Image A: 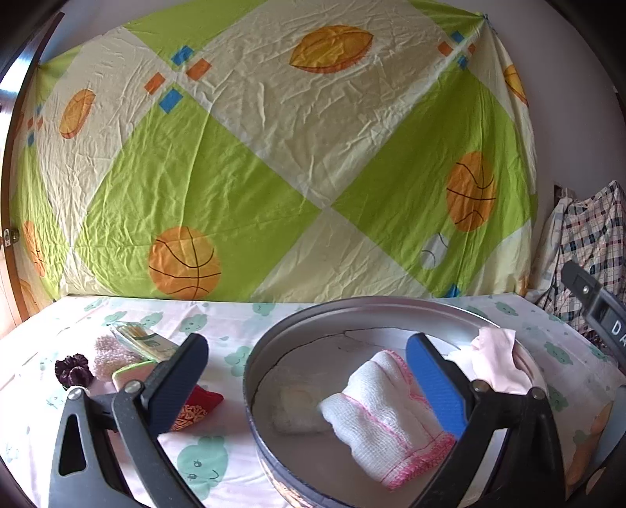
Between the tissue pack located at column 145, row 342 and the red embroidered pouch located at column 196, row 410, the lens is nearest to the red embroidered pouch.
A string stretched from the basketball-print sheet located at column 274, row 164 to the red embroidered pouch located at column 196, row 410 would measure thirty-three centimetres.
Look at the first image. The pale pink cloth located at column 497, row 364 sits sixteen centimetres from the camera.
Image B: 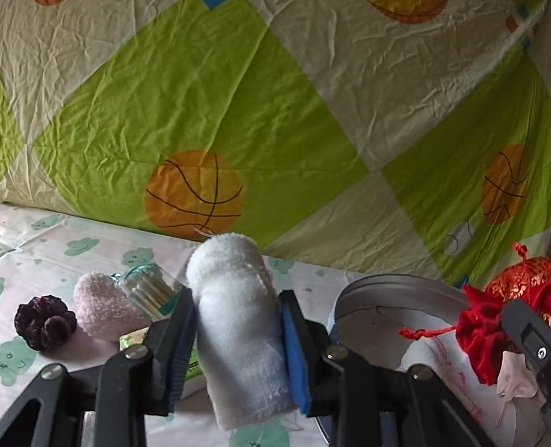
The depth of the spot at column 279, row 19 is thirty-one centimetres.
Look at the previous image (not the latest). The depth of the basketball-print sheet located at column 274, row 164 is thirty-four centimetres.
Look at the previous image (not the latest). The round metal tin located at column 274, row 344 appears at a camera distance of twenty-four centimetres.
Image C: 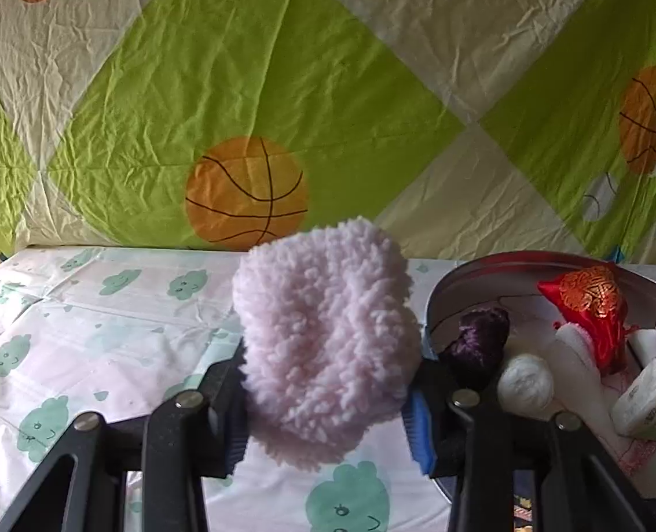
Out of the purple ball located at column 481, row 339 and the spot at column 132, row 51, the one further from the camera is the spot at column 132, row 51.
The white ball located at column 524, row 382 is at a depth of sixteen centimetres.
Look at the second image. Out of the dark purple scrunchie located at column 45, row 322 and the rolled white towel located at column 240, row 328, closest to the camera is the rolled white towel.
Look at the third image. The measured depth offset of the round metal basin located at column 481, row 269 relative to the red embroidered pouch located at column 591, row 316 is seven centimetres.
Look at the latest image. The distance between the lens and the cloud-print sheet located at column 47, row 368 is twenty-three centimetres.
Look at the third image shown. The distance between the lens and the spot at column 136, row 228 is forty-two centimetres.
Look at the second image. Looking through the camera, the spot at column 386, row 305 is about thirty-five centimetres away.
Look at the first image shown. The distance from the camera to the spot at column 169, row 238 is thirty-six centimetres.
